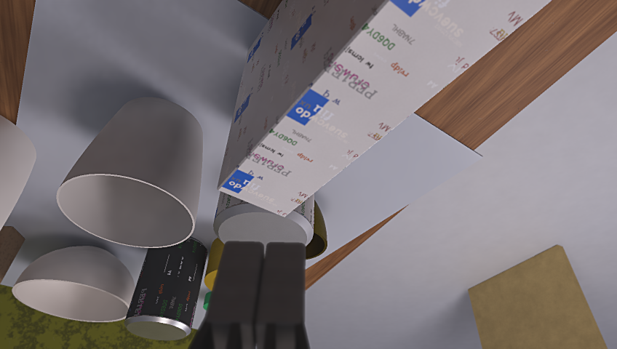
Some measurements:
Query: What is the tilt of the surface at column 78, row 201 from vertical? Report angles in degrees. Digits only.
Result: 5
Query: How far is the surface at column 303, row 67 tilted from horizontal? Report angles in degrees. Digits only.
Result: 90
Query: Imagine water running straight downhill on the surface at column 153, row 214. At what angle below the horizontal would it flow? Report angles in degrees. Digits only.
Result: 83
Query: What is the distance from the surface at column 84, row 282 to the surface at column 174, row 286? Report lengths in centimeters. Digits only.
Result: 10.7
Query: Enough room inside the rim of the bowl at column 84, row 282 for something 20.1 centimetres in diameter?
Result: nope
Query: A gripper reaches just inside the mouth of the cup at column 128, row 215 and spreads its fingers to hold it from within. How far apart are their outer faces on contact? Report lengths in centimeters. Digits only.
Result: 9.5
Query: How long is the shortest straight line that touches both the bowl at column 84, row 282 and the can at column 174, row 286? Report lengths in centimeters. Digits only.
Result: 2.3
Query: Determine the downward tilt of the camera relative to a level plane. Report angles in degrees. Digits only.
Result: 40
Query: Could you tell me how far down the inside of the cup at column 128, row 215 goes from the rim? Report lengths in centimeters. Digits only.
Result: 9.1
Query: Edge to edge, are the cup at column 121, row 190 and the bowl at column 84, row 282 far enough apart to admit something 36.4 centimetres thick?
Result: nope
